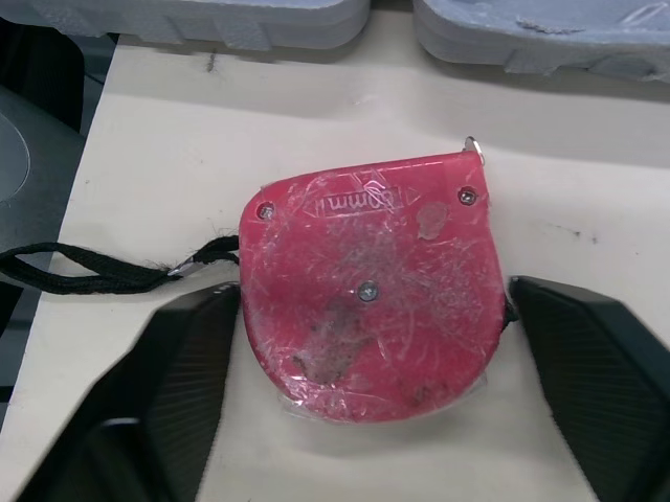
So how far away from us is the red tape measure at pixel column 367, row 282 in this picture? Roughly 3.3 inches.
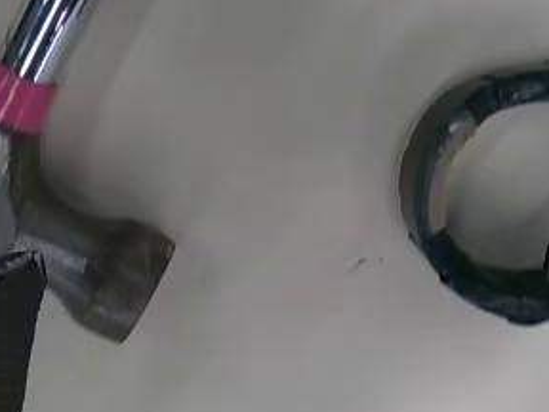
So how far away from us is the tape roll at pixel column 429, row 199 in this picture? Roughly 4.6 inches.
